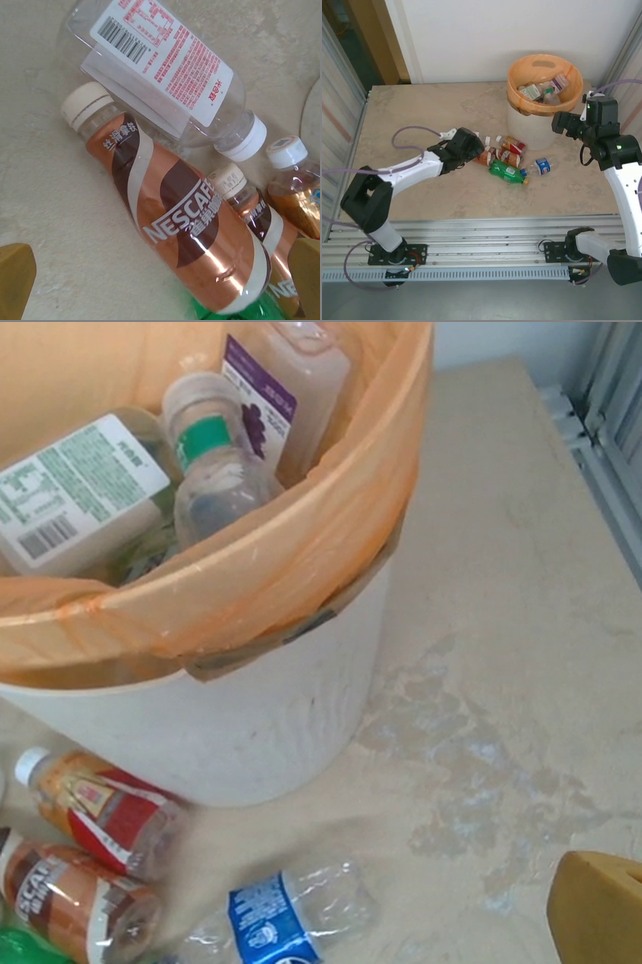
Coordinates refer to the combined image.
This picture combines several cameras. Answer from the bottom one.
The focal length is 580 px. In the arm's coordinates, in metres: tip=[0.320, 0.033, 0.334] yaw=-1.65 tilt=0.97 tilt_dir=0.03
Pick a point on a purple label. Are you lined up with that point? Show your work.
Purple label: at (261, 382)
Spot straight below the gripper: (341, 957)
Error right in the picture ≈ -0.015 m
Error up in the picture ≈ 0.253 m
Picture right, in the arm's axes = (cos(yaw), sin(yaw)) = (cos(-1.65), sin(-1.65)) = (-0.079, -0.997)
Picture up, in the arm's axes = (-sin(yaw), cos(yaw)) = (0.997, -0.079)
Move = error right × picture right + error up × picture up = -0.015 × (-0.079, -0.997) + 0.253 × (0.997, -0.079) = (0.253, -0.005) m
Goal = tip + move = (0.320, 0.033) + (0.253, -0.005) = (0.573, 0.028) m
Distance to move = √(0.253² + (-0.005)²) = 0.253 m
Lined up (within 0.02 m)? 0.253 ≥ 0.02, so no
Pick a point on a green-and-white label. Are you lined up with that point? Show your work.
Green-and-white label: at (71, 490)
Spot straight below the gripper: (341, 957)
Error right in the picture ≈ -0.119 m
Error up in the picture ≈ 0.211 m
Picture right, in the arm's axes = (cos(yaw), sin(yaw)) = (cos(-1.65), sin(-1.65)) = (-0.079, -0.997)
Picture up, in the arm's axes = (-sin(yaw), cos(yaw)) = (0.997, -0.079)
Move = error right × picture right + error up × picture up = -0.119 × (-0.079, -0.997) + 0.211 × (0.997, -0.079) = (0.220, 0.102) m
Goal = tip + move = (0.320, 0.033) + (0.220, 0.102) = (0.540, 0.135) m
Distance to move = √(0.220² + 0.102²) = 0.242 m
Lined up (within 0.02 m)? 0.242 ≥ 0.02, so no
